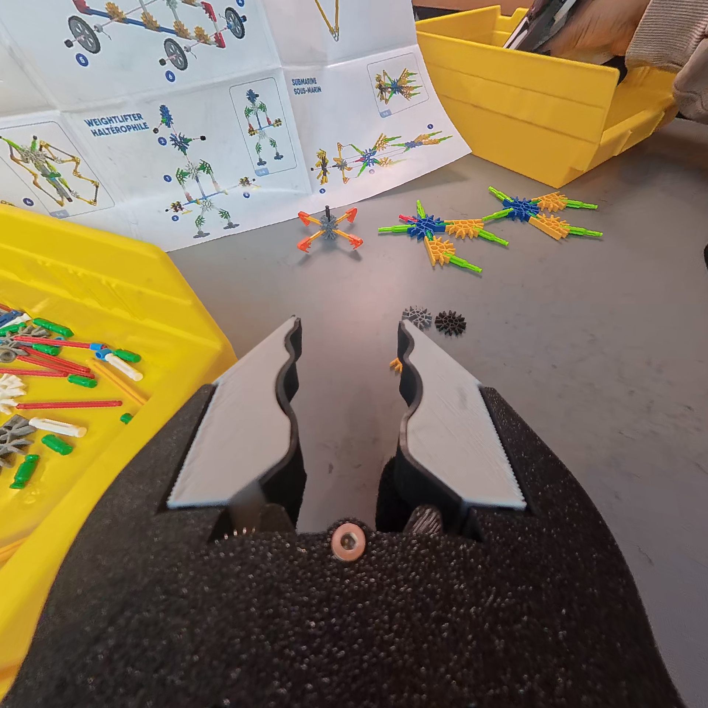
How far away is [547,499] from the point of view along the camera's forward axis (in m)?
0.06

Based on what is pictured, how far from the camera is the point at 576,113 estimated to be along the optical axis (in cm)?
28.1

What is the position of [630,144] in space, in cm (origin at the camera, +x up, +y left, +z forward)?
(23.5, -31.0, 33.3)

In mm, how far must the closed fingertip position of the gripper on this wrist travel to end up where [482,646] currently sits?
126

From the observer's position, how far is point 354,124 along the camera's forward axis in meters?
0.34

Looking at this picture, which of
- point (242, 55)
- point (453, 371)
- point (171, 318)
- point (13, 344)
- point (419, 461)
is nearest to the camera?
point (419, 461)

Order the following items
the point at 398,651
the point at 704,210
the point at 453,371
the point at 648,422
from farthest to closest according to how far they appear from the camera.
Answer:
the point at 704,210, the point at 648,422, the point at 453,371, the point at 398,651

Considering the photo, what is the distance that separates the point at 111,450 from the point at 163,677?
0.12 metres

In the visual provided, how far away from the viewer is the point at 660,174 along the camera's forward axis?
0.35m

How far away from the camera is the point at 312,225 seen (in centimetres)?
31.0

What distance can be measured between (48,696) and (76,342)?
243mm

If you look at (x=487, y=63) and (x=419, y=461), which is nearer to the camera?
(x=419, y=461)

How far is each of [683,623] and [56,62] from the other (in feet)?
1.62

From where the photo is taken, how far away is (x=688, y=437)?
0.17 meters

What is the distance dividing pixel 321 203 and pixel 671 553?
378mm

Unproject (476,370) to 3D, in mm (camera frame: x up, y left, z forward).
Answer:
(-11, -84, 205)

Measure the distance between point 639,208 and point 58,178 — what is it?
0.56 m

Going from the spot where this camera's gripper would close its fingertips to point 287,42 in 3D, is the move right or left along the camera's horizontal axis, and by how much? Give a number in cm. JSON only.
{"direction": "left", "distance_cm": 6.3}

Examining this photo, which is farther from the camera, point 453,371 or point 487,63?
point 487,63

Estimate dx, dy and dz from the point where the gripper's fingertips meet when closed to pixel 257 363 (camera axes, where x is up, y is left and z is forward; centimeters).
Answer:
(-1.8, 3.3, -5.0)

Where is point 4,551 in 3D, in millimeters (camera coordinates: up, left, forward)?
(-94, 166, 141)

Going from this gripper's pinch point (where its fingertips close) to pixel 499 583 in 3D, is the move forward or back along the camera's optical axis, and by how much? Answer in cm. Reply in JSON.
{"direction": "back", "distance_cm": 10.5}

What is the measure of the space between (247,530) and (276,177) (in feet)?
1.16

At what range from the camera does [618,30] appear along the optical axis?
0.31 meters

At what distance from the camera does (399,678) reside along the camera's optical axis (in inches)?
1.52

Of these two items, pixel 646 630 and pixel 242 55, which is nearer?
pixel 646 630

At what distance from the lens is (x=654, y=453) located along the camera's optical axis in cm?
16.9
